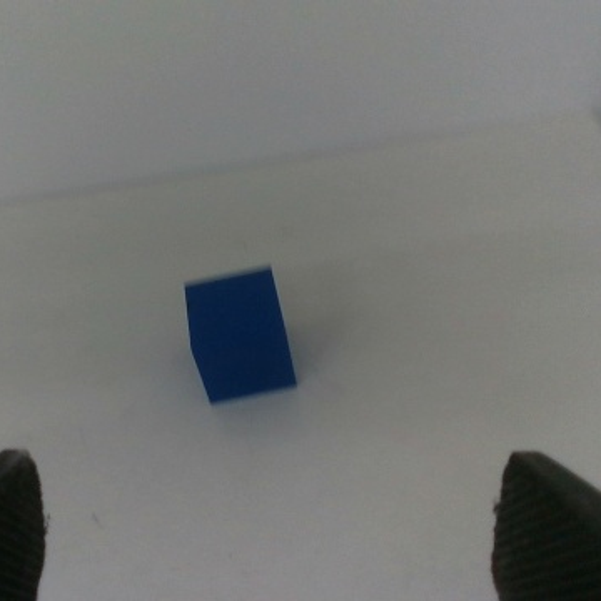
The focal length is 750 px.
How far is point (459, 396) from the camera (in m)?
0.394
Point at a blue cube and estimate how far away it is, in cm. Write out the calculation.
Position in the image: (239, 336)
Opposite edges: (225, 276), (250, 394)
Size in the image = √((250 - 225)² + (394 - 276)²) = 121 px
Physical size ≈ 6.6 cm
Depth = focal length · physical size / size in the image = 750 · 6.6 / 121 = 40.9 cm
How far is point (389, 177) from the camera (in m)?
0.538
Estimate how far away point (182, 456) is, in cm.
40.1
